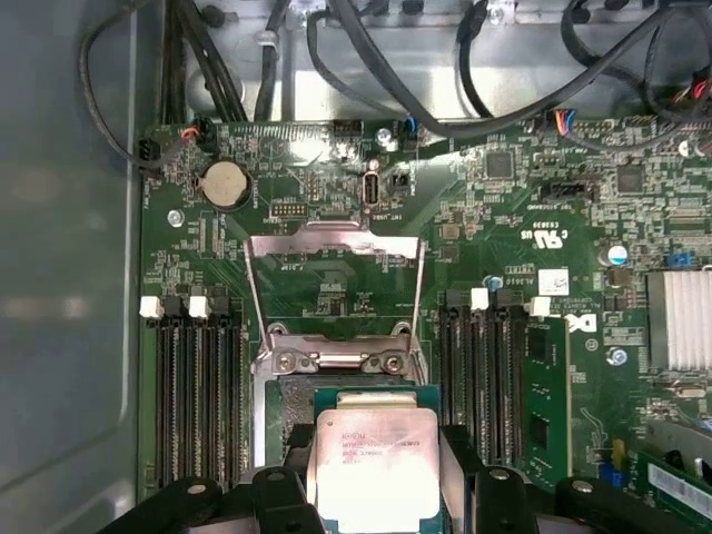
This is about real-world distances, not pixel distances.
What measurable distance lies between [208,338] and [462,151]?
0.140m

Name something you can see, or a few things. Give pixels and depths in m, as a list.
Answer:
- cpu cover (333, 243): 0.197 m

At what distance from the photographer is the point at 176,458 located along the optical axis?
0.627 feet

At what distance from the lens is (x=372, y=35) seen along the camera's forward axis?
0.710 feet

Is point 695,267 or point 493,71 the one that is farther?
point 493,71

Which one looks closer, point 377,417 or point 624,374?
point 377,417

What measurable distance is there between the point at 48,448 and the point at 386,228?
149 mm

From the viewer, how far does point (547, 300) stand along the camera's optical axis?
172 millimetres

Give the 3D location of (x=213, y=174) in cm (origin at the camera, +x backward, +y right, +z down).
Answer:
(-19.5, -6.2, -4.3)

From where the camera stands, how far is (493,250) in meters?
0.195

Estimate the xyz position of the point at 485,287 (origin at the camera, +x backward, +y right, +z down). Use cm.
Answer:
(-19.1, 5.7, 0.7)

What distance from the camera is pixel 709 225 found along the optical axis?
19.3 cm

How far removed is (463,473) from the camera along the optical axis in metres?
0.116

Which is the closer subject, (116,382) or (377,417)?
(377,417)

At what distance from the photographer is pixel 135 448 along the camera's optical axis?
19.4 cm

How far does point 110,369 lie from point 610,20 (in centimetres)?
28.2

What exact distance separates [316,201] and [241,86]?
76 mm

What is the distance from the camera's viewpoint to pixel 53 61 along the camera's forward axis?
14.8 centimetres
